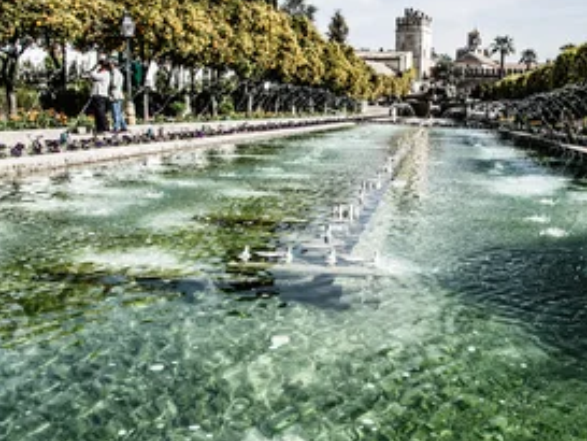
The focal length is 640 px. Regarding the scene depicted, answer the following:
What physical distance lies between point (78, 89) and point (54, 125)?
10391 mm

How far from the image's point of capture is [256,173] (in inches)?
760

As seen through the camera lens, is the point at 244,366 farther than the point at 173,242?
No

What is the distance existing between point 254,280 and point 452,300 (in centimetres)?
231

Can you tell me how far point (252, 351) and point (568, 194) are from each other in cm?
1279

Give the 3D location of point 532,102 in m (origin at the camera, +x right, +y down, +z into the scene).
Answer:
(25.59, -12.77, 65.10)

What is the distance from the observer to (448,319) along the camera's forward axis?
626 cm

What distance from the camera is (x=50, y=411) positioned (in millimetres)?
4783

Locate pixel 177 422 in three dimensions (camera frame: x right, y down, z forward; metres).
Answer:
(-0.75, 1.36, 4.53)

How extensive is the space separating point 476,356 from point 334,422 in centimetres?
163

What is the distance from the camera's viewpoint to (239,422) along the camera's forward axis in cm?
448

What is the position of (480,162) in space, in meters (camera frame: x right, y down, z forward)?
(7.52, -2.34, 24.72)

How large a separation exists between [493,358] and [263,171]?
15.1 meters

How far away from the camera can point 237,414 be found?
460 centimetres

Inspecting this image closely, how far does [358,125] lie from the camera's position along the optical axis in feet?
198

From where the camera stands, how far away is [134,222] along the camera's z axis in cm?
1139

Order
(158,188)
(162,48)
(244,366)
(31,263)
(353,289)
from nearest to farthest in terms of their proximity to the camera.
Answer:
1. (244,366)
2. (353,289)
3. (31,263)
4. (158,188)
5. (162,48)

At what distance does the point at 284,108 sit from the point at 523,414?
67438 mm

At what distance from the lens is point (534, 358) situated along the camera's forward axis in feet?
17.3

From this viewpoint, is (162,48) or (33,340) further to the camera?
(162,48)

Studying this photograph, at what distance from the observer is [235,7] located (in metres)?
43.8

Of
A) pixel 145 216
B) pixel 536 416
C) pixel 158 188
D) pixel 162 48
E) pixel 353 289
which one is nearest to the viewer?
pixel 536 416

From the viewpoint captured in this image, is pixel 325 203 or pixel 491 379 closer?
pixel 491 379
